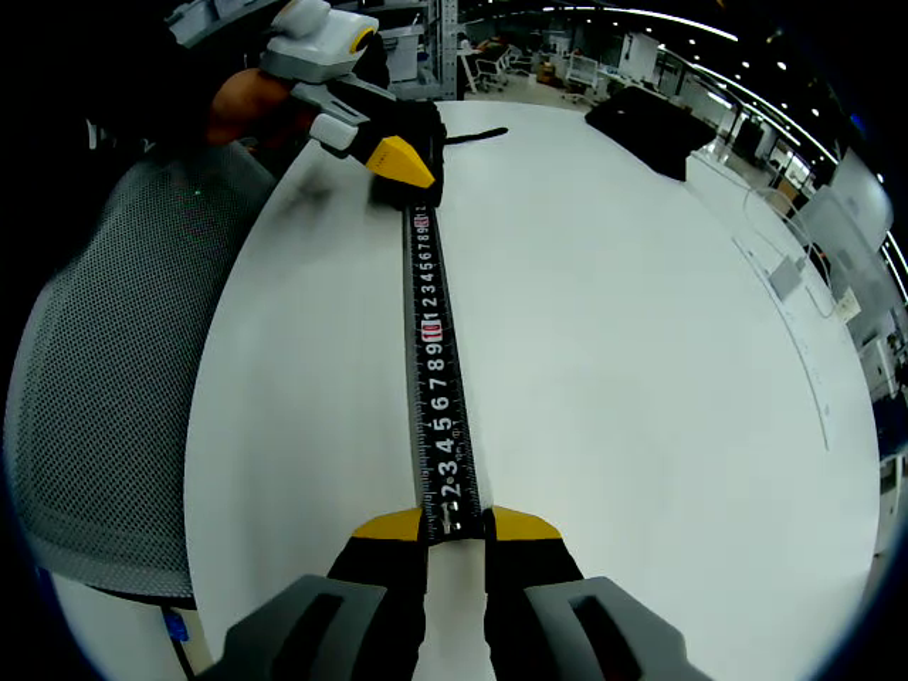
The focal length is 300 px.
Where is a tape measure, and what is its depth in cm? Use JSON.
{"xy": [451, 510], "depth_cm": 10.6}
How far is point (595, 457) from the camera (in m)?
0.13
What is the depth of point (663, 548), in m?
0.11
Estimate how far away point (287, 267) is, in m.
0.19
